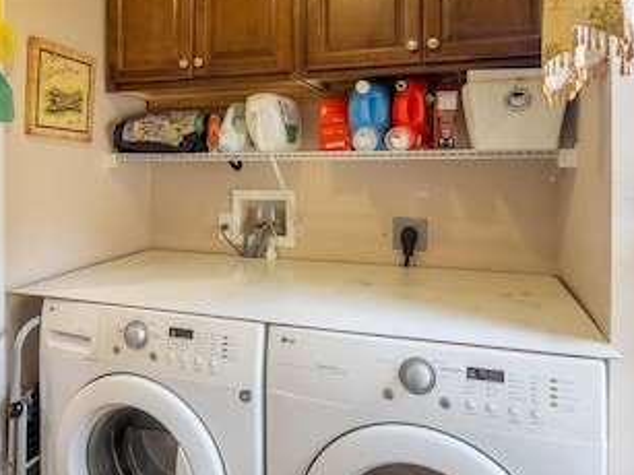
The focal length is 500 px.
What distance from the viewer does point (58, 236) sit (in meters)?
1.59

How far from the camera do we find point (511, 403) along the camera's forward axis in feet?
3.66

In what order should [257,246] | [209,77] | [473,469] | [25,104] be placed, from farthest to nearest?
[257,246]
[209,77]
[25,104]
[473,469]

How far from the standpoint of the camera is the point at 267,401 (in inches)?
48.6

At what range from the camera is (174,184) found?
2.09m

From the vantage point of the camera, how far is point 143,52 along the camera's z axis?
1.67 meters

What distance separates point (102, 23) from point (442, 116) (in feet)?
4.09

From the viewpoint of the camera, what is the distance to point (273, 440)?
124 cm

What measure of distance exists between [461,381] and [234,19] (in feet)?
4.06

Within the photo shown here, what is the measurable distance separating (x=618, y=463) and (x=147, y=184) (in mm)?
1742

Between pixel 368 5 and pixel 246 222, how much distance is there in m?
0.95

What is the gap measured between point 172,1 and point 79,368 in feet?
4.01

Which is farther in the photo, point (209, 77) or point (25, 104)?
point (209, 77)

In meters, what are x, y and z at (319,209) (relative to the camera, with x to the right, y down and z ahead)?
(-0.01, -0.12, 1.94)

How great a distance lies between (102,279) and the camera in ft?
5.05

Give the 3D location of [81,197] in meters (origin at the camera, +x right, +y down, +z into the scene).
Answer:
(-0.85, -0.15, 1.69)

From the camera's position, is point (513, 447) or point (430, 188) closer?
point (513, 447)

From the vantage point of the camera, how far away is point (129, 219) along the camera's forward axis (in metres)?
1.98

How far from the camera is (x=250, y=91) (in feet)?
5.85

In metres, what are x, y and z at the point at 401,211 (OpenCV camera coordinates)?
(0.28, -0.11, 1.88)

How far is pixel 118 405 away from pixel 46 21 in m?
1.16

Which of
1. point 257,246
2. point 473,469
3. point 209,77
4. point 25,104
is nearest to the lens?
point 473,469

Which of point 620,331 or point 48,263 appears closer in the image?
point 620,331
